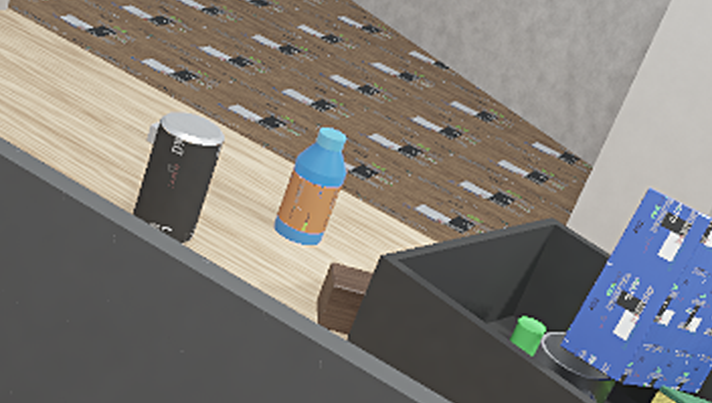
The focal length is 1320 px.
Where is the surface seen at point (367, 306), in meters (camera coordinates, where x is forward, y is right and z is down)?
(1.208, 0.010, 0.096)

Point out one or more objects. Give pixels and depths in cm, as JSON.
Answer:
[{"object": "cube", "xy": [340, 296], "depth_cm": 127.3}, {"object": "bottle", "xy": [312, 189], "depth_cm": 141.3}, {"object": "can", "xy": [179, 175], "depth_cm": 129.5}]

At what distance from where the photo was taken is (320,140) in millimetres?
1409

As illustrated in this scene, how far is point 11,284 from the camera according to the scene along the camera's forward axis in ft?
2.903

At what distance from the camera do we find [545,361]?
3.927 feet

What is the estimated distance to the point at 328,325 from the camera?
128.6cm

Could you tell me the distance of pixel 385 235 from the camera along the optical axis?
5.038ft

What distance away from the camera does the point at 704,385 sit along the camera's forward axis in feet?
4.331

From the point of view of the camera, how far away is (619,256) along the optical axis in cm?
112.7

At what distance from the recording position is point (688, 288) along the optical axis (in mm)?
1127

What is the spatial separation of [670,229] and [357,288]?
316 mm

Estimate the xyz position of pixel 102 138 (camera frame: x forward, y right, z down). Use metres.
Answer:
(1.509, -0.291, -0.072)
